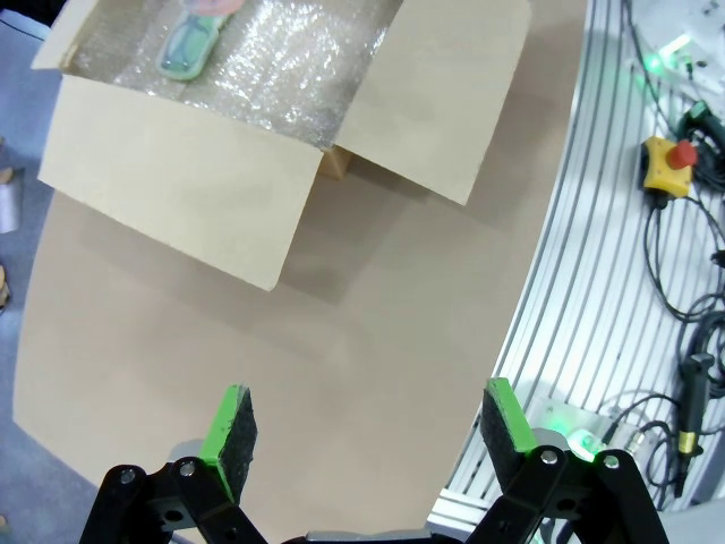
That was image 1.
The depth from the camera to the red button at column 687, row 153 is 43.7 centimetres.
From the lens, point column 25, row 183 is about 125.1 centimetres away.
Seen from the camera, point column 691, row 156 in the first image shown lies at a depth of 43.6 centimetres.
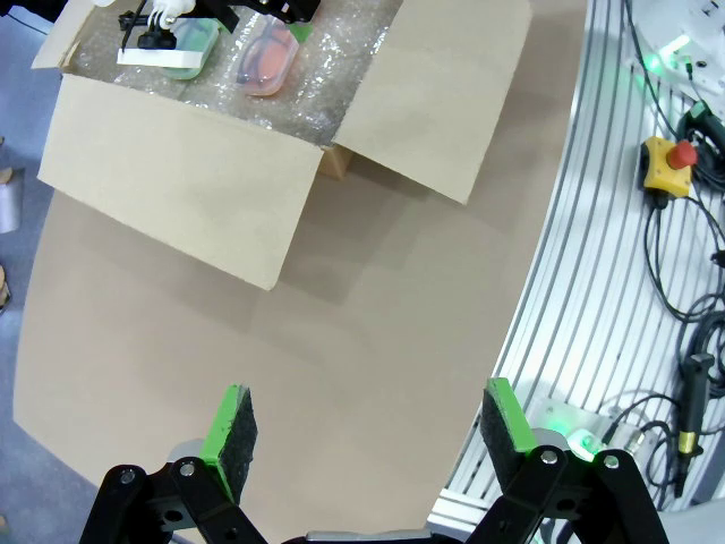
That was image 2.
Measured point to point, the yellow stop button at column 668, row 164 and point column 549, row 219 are 21.9 centimetres apart.
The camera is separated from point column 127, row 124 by 33.9 centimetres.
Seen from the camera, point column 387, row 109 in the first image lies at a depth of 31.5 centimetres.
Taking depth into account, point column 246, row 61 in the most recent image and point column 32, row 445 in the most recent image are 163.9 centimetres apart.
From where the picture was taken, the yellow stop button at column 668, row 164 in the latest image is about 47.9 centimetres away.
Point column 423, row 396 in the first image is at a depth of 40.6 centimetres.
